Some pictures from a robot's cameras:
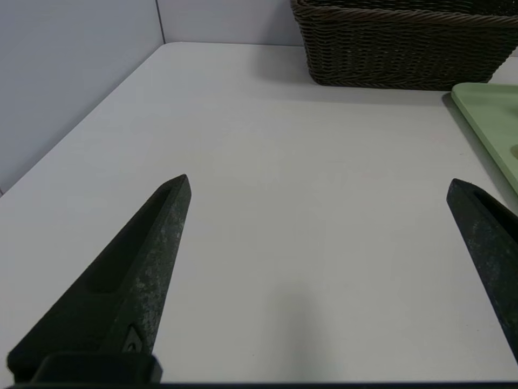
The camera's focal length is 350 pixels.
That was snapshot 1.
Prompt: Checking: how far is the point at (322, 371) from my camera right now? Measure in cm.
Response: 18 centimetres

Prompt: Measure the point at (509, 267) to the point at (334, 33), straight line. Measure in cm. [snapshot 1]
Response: 37 centimetres

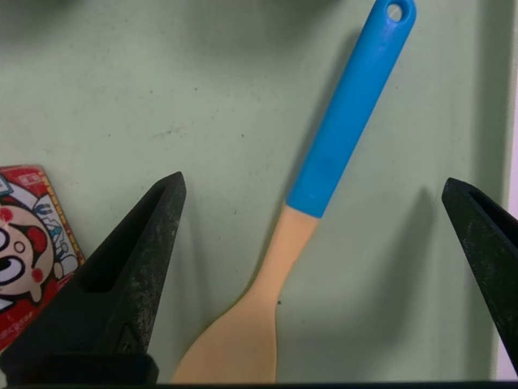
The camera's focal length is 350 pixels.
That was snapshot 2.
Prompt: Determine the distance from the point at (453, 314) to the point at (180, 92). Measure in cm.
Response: 14 centimetres

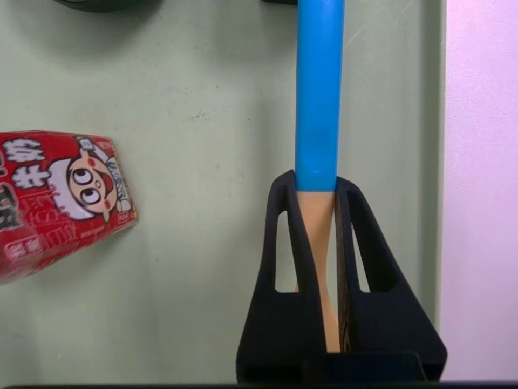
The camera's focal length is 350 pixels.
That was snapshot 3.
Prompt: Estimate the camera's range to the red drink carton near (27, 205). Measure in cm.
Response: 13 centimetres

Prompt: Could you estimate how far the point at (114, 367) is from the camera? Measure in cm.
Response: 21 centimetres

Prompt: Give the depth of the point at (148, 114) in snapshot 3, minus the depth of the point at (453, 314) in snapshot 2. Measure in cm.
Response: 5 centimetres

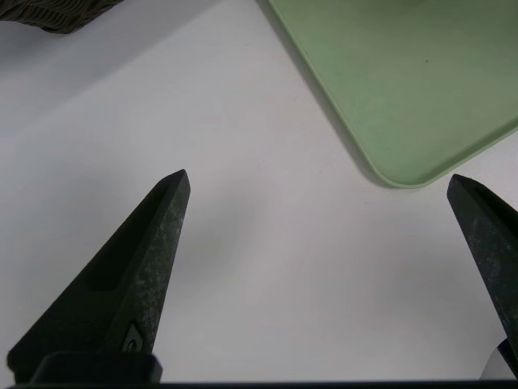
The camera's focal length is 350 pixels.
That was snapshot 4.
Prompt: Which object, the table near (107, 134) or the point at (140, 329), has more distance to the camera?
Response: the table near (107, 134)

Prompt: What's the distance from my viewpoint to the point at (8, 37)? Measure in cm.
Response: 33 centimetres

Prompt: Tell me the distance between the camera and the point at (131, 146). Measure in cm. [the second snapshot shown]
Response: 13 centimetres

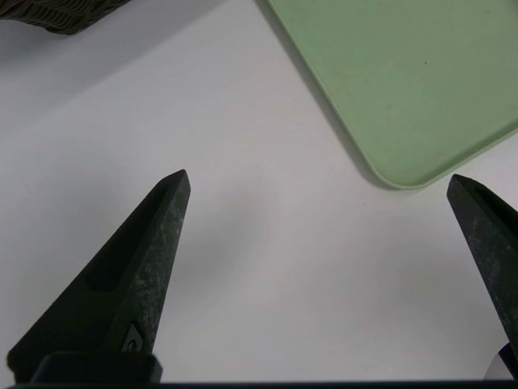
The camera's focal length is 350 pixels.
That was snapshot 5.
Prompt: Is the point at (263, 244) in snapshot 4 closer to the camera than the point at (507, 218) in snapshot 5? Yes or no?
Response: no

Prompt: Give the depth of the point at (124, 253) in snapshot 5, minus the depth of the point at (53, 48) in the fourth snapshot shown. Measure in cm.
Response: -23 centimetres

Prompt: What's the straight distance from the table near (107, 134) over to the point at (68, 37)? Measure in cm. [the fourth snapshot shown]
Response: 9 centimetres

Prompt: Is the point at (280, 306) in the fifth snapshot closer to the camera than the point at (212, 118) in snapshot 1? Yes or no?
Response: yes

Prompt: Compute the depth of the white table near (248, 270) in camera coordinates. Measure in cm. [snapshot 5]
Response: 29 centimetres

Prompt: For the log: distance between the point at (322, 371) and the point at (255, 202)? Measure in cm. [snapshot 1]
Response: 14 centimetres

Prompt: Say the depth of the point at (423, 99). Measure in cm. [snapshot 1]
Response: 42 centimetres

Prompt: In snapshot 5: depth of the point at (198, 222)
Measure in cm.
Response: 30 centimetres

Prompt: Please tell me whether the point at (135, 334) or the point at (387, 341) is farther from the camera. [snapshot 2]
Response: the point at (387, 341)

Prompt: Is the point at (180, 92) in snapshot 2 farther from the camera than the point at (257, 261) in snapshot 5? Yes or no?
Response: no

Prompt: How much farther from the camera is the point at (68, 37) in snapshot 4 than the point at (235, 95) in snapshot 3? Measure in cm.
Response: 14 centimetres

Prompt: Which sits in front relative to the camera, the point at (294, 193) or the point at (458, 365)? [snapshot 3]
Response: the point at (294, 193)

